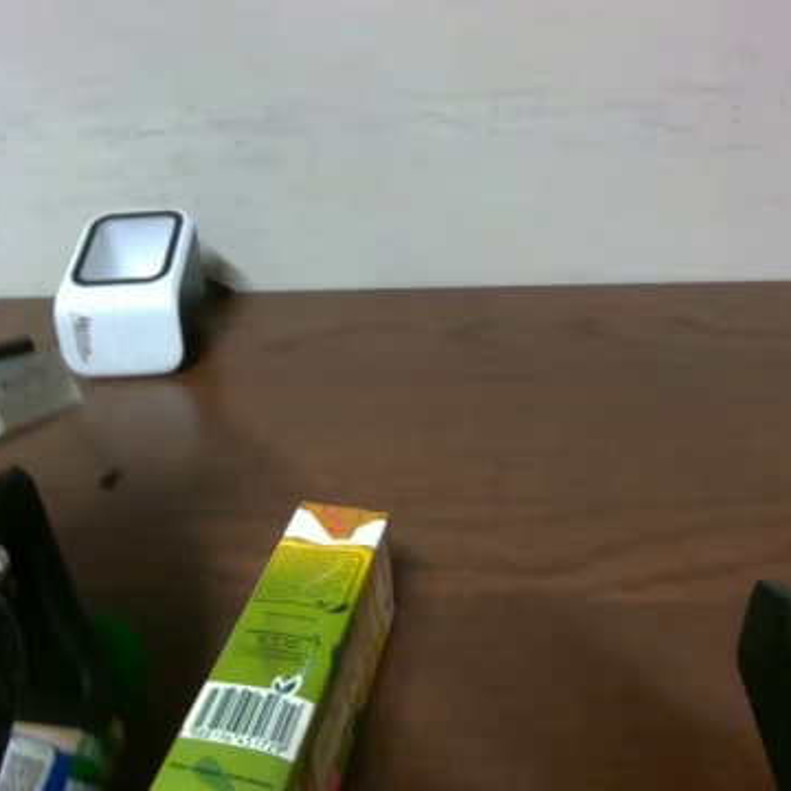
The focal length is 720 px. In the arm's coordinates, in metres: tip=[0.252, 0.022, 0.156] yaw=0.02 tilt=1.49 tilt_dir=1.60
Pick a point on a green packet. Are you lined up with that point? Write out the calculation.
Green packet: at (280, 702)
Going straight down, the gripper lands: below the image
Error right in the image ≈ -0.035 m
Error up in the image ≈ 0.072 m
Image right, in the arm's axes = (cos(yaw), sin(yaw)) = (cos(0.02), sin(0.02)) = (1.000, 0.020)
Image up, in the arm's axes = (-sin(yaw), cos(yaw)) = (-0.020, 1.000)
Move = error right × image right + error up × image up = -0.035 × (1.000, 0.020) + 0.072 × (-0.020, 1.000) = (-0.036, 0.071) m
Goal = tip + move = (0.252, 0.022) + (-0.036, 0.071) = (0.216, 0.093) m
Distance to move = √((-0.036)² + 0.071²) = 0.080 m
Lined up (within 0.02 m)? 0.080 ≥ 0.02, so no
